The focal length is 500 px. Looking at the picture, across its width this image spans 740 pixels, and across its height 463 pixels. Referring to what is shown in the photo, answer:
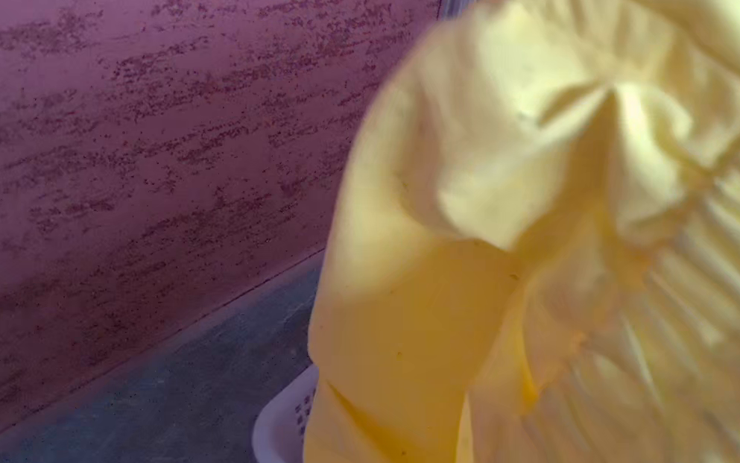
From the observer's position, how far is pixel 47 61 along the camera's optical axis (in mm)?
393

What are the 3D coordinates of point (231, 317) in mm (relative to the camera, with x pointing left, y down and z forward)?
(154, 96, 631)

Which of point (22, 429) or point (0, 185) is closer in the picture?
point (0, 185)

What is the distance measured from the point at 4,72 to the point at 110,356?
0.971ft

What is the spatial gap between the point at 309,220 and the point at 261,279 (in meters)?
0.092

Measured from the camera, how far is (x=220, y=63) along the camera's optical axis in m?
0.481

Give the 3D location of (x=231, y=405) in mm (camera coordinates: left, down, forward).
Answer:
(136, 169, 551)

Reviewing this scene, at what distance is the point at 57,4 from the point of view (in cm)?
37.9

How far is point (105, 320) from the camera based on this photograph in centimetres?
54.7

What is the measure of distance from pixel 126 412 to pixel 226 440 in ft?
0.323

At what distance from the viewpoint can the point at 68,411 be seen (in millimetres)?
536

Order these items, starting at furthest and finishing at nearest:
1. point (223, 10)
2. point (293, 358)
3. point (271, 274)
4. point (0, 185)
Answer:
point (271, 274)
point (293, 358)
point (223, 10)
point (0, 185)

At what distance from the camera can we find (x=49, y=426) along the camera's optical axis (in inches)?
20.69

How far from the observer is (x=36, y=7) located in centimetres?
37.1

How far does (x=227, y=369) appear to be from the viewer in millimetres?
581

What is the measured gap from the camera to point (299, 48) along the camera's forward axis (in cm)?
53.2

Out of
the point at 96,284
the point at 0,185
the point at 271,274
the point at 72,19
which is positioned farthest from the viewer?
the point at 271,274

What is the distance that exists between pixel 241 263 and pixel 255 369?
0.406 feet

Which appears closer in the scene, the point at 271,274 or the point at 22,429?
the point at 22,429

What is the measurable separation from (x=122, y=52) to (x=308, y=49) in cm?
17.6

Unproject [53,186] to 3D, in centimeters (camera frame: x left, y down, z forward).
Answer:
(23.3, -3.1, 44.1)

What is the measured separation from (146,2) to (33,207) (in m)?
0.169
